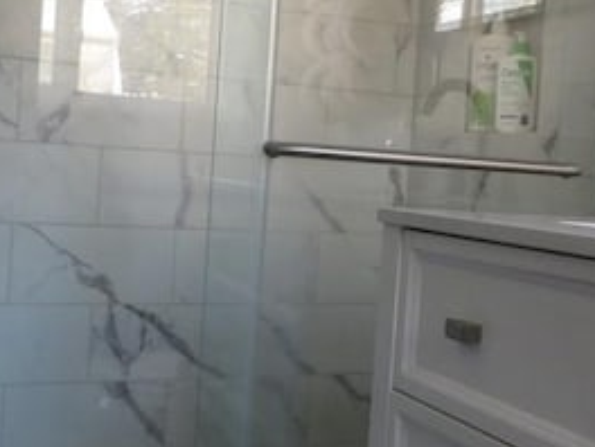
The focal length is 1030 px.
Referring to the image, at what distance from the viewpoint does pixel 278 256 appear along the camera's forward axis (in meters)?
1.74

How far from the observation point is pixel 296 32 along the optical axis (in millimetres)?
1889

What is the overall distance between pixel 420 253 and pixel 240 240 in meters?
0.49

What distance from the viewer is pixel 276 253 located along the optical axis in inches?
68.4

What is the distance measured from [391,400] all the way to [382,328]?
91 mm

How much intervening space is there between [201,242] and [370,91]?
60 centimetres

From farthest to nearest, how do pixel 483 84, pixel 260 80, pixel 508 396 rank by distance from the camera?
pixel 483 84, pixel 260 80, pixel 508 396

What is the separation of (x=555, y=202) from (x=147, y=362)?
1.01 meters

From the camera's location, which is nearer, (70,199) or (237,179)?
(237,179)

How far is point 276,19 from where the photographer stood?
1.72 meters

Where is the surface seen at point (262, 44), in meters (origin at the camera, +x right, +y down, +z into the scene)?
(-0.05, -0.29, 1.66)

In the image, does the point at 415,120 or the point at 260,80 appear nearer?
the point at 260,80

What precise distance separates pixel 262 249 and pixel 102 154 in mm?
686

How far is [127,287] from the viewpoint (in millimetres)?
2295

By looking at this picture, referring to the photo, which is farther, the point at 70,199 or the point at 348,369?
the point at 70,199

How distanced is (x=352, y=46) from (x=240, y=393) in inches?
27.1

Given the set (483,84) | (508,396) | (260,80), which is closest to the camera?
(508,396)

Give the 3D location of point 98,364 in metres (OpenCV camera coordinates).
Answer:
(-0.42, 0.30, 2.29)

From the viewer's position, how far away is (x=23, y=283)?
2.23 meters

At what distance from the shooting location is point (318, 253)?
1.80m

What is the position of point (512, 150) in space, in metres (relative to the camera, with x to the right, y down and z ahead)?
(0.39, -0.13, 1.82)

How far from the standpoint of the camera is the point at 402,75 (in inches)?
79.8

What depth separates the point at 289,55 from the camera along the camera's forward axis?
6.05 ft
